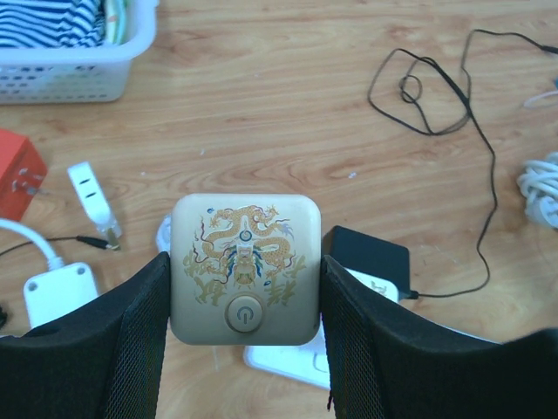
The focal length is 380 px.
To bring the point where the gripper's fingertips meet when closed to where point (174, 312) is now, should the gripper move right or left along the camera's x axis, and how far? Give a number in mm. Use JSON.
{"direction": "left", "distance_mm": 25}

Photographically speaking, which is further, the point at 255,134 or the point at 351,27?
the point at 351,27

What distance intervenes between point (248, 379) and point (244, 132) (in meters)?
0.25

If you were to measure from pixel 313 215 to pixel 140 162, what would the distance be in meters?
0.28

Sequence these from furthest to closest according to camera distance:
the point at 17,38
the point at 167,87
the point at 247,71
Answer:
1. the point at 247,71
2. the point at 167,87
3. the point at 17,38

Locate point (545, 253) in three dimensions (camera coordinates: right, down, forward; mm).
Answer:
(304, 51, 450)

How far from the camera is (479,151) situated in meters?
0.49

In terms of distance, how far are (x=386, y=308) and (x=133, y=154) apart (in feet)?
1.10

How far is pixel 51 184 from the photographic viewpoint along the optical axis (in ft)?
1.10

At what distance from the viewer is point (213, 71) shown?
433 mm

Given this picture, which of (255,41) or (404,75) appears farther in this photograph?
(404,75)

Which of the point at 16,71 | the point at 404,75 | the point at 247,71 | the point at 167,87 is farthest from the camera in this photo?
the point at 404,75

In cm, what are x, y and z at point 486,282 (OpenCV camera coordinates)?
(22.0, 7.8, 41.4)

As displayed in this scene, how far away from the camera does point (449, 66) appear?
0.54 metres

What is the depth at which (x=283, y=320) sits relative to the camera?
135mm

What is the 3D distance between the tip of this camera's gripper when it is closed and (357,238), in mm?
190

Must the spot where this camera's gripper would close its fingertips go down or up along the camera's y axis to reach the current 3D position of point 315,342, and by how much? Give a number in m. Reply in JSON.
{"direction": "down", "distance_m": 0.086}

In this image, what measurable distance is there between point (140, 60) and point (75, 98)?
3.70 inches

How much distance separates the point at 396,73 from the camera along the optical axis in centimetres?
50.7

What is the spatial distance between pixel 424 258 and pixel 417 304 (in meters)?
0.05

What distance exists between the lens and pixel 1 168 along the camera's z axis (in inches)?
10.65

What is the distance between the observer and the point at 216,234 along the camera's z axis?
13.4 centimetres

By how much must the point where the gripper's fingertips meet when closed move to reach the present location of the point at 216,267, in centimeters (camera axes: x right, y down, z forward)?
(-1.0, 0.1, -1.6)

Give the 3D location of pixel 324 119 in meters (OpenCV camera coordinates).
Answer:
(0.052, -0.105, 0.447)

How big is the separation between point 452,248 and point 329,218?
14.2 cm

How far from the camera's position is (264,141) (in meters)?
0.41

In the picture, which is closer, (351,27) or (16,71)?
(16,71)
